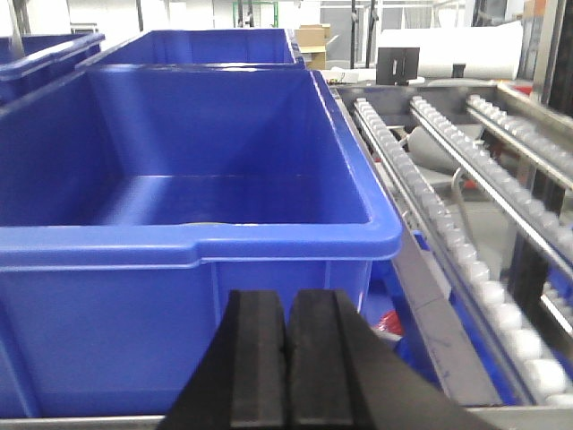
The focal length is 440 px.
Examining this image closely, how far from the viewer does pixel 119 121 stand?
0.673 meters

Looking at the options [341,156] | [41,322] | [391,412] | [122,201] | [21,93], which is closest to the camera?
[391,412]

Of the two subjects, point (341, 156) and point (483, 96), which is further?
point (483, 96)

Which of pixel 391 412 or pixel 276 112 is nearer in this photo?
pixel 391 412

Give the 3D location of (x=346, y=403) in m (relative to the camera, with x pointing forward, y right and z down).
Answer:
(0.075, 0.010, 0.034)

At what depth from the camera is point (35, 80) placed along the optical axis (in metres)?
0.564

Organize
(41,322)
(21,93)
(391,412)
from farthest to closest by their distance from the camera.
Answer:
(21,93) → (41,322) → (391,412)

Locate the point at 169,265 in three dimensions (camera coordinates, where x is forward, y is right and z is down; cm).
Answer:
(25.3, -6.6, 3.7)

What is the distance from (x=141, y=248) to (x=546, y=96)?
3.262ft

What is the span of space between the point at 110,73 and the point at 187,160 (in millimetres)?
165

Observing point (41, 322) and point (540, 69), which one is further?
point (540, 69)

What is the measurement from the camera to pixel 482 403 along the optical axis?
32.4cm

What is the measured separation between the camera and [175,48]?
1.005 m

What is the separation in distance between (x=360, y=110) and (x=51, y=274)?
2.871ft

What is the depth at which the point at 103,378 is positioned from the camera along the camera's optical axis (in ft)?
0.993

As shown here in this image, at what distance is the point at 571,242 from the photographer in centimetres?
55.0

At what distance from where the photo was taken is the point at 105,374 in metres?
0.301

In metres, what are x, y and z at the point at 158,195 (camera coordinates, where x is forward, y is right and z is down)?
(0.652, -0.186, -0.007)

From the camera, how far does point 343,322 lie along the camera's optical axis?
0.322ft

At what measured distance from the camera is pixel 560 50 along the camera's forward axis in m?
0.924

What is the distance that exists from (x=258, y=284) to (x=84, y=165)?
0.435 metres

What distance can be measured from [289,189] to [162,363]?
0.401 meters

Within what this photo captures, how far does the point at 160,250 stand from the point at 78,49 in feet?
1.860
